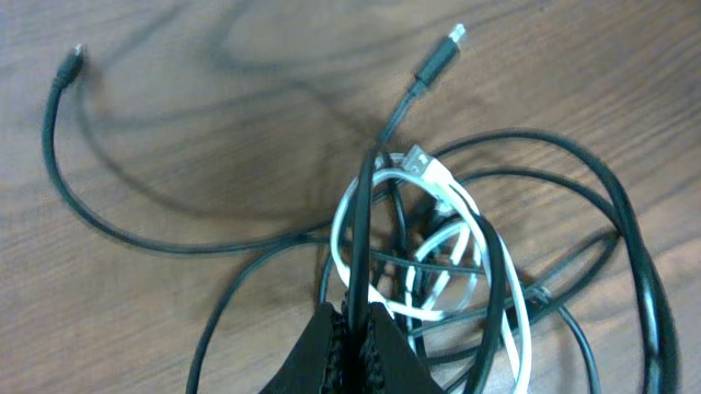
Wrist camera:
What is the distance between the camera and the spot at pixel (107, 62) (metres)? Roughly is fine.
0.21 m
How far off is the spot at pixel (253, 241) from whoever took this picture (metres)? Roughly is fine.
0.19 m
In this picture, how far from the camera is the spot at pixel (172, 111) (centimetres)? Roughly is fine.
20 cm
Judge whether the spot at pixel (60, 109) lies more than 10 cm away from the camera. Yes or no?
yes
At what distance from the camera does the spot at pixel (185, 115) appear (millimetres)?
203 mm
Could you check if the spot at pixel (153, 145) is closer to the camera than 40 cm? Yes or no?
yes
